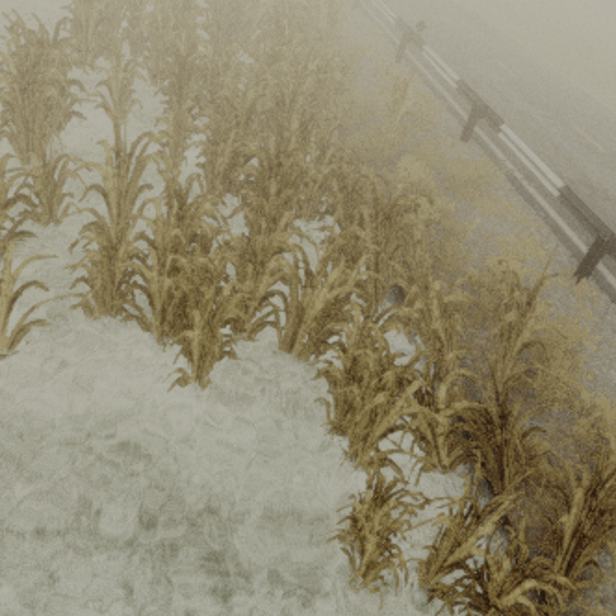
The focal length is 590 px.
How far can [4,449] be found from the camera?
544cm

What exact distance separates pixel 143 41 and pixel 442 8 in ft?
54.4

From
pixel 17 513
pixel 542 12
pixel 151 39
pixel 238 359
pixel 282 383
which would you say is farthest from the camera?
pixel 542 12

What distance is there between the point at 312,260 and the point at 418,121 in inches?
220

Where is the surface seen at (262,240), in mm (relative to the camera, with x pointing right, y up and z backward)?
(-502, 817, -6997)

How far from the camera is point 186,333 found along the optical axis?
17.8ft

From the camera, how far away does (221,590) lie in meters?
4.95

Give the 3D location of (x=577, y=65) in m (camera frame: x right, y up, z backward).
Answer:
(11.31, 10.14, -23.41)

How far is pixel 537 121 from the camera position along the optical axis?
14680 mm

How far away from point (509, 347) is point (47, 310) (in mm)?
5009

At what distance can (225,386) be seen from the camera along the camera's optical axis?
21.4 feet

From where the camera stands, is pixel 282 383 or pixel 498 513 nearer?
pixel 498 513

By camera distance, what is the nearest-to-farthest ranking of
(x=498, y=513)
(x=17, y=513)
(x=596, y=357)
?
(x=498, y=513), (x=17, y=513), (x=596, y=357)

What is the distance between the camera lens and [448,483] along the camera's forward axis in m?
6.06

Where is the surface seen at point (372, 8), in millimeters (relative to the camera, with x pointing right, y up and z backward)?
(2342, 10720, -20506)

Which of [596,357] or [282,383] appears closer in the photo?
[282,383]

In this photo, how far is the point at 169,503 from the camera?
213 inches

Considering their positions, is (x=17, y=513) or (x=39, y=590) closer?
(x=39, y=590)

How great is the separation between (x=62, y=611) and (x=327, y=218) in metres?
6.53

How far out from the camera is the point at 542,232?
10.2 m

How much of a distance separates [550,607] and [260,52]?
377 inches

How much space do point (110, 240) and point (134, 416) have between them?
1728 mm

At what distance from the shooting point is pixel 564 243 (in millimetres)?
9997
